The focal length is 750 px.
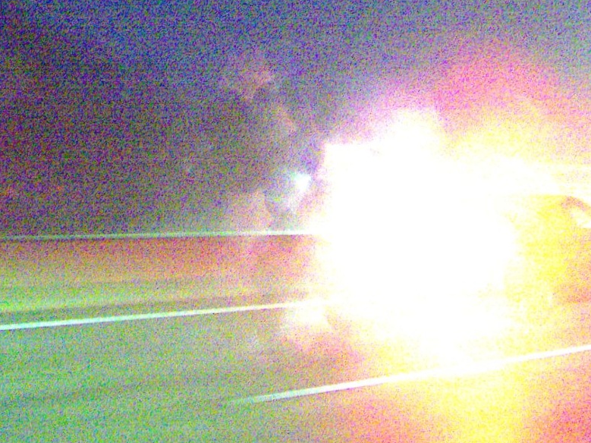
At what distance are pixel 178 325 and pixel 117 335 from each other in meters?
0.78

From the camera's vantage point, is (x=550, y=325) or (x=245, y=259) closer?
(x=550, y=325)

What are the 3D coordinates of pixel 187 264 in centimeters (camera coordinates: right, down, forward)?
(-172, 66, 1179)

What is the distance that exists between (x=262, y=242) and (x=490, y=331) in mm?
4716

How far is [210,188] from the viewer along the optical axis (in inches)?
1913

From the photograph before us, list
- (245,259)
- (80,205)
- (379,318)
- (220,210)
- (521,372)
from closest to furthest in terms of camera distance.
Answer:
(521,372), (379,318), (245,259), (80,205), (220,210)

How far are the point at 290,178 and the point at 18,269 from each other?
4301 cm

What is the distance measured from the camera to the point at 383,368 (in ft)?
23.0

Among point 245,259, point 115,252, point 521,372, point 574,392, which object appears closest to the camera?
point 574,392

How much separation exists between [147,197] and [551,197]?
22.2 metres

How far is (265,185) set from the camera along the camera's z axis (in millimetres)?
51827

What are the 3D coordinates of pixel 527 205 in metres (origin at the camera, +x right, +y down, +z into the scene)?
(11.71, -0.84, 42.00)

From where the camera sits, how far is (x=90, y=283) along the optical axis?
10.5 metres

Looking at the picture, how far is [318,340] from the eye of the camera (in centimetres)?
816

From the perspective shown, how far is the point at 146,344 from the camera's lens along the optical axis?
744 centimetres

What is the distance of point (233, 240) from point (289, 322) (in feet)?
11.6

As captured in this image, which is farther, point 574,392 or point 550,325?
point 550,325

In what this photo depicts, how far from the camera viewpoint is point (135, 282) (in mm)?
11009

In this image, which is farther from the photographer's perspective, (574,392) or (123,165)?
(123,165)

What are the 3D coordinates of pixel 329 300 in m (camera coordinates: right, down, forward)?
(0.37, 0.90, 9.19)

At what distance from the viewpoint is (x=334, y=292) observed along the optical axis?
29.5 ft

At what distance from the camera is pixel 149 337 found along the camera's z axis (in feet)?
25.1

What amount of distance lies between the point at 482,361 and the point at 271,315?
291 centimetres
